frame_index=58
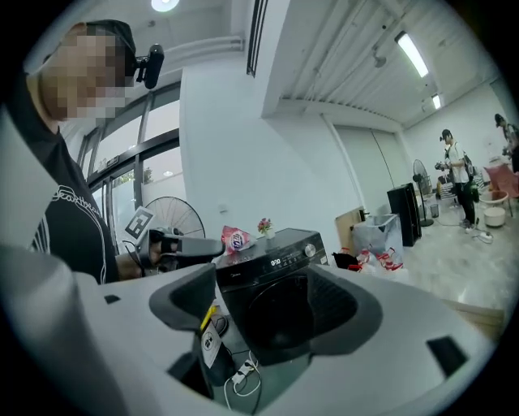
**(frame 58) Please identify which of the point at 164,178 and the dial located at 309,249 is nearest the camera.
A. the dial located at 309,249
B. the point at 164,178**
A

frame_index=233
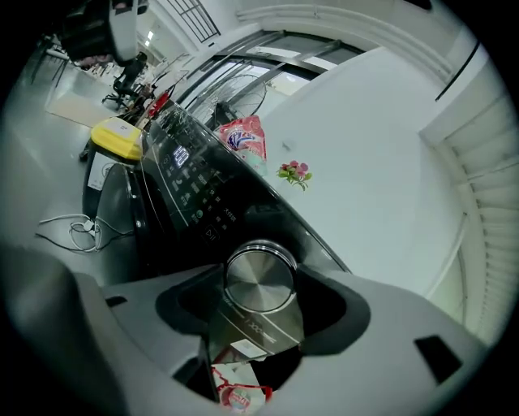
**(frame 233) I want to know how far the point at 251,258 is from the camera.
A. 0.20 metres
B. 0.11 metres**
B

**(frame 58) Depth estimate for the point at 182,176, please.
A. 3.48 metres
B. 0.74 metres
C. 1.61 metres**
C

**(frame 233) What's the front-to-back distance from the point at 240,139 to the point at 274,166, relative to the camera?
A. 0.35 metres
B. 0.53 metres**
B

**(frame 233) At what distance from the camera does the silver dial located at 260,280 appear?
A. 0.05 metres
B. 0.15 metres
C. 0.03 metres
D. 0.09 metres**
D

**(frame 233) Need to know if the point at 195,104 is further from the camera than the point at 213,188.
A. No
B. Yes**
B

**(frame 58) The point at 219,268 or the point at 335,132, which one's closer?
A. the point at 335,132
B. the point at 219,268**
B

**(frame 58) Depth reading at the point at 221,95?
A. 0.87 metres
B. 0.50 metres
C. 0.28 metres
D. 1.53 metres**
D

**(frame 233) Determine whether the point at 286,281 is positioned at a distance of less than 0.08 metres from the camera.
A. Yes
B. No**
B

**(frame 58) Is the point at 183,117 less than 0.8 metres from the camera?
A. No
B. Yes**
A

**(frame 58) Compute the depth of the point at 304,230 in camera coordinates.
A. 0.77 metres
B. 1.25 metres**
A

